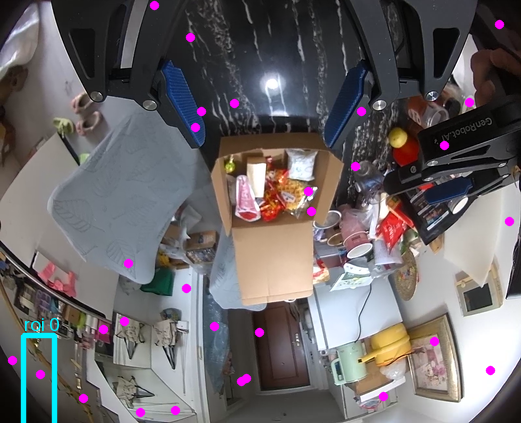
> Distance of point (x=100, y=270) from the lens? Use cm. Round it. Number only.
107
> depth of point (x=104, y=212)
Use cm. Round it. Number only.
45
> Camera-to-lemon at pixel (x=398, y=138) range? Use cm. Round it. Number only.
43
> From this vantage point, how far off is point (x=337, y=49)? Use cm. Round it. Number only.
31
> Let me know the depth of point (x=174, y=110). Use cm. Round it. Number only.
8
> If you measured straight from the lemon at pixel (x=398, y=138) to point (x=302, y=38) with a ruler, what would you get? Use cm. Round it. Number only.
35
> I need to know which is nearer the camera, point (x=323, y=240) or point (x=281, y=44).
point (x=281, y=44)
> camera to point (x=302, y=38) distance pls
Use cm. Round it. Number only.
29
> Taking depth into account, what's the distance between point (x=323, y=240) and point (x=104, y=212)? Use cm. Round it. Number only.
73
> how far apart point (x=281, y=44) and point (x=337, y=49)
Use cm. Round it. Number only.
12
